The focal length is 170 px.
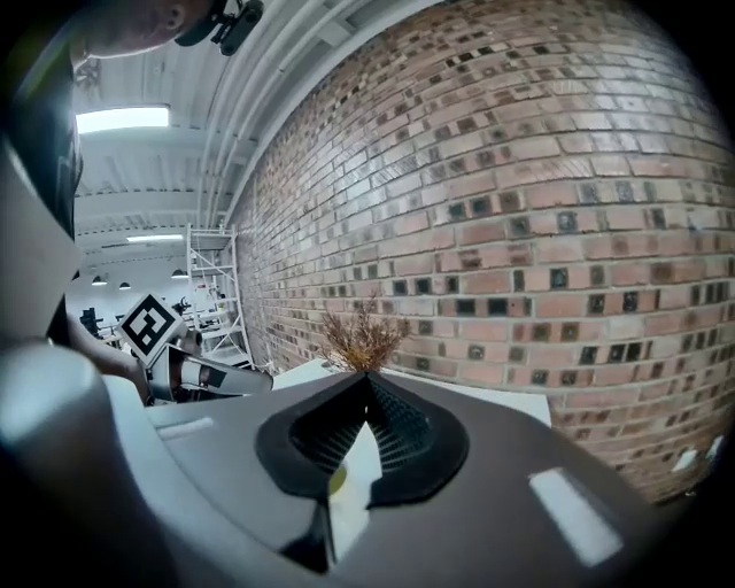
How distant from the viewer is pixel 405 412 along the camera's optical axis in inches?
2.76

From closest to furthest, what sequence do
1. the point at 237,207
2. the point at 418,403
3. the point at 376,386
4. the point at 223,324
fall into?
1. the point at 418,403
2. the point at 376,386
3. the point at 237,207
4. the point at 223,324

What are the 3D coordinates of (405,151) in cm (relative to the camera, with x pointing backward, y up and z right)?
(-44.0, 42.1, 11.2)

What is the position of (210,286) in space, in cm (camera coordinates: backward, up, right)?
(-200.7, 3.9, -230.5)

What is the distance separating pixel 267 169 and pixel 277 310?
114.5 centimetres

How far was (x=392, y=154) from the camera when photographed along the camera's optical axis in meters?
0.47

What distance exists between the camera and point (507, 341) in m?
0.34

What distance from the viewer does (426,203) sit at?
1.414 ft

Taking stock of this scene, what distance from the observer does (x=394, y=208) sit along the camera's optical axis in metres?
0.49

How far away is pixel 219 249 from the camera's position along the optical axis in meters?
2.13

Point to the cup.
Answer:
[337, 479]

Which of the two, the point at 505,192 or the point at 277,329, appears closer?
the point at 505,192

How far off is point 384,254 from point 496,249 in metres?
0.32

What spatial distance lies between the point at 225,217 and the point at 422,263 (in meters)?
3.72

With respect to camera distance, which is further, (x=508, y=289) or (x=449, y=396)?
(x=508, y=289)

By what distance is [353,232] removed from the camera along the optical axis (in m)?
0.61

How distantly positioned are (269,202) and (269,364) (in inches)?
57.09

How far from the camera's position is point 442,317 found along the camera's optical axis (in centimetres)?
44.4
